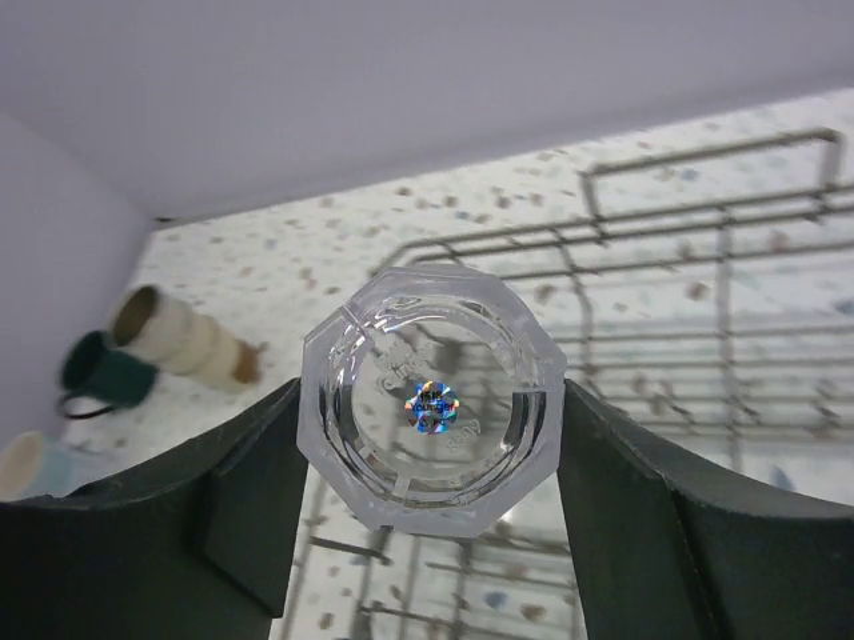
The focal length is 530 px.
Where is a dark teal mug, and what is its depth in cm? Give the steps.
Pixel: (100, 375)
Endpoints: (65, 360), (133, 407)
Size in the image = sqrt((133 - 65)**2 + (407 - 360)**2) = 83 px
Physical size ~ 10.8 cm
Depth = focal length * physical size / size in the image = 530 * 10.8 / 83 = 69.0 cm
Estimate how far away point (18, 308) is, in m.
0.76
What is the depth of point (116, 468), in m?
0.69
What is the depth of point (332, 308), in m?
0.65
